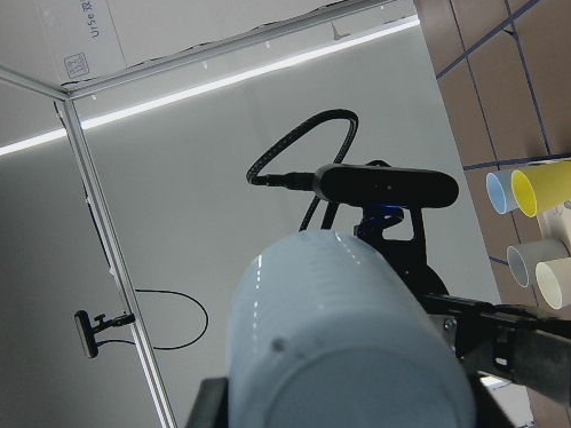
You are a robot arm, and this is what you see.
Operator: From where this photo was taken, how far away is pixel <118, 22>? (in millimetres) Just the number.
Robot: 2496
Operator: Would you say pixel <312, 339> or pixel <451, 39> is farther from the camera?
Robot: pixel <451, 39>
Operator: Identify whichever of pixel <217, 0> and pixel <330, 406> lies farther from the camera.
Robot: pixel <217, 0>
Operator: Is pixel <343, 174> more than 400 millimeters from where the picture was taken?
Robot: no
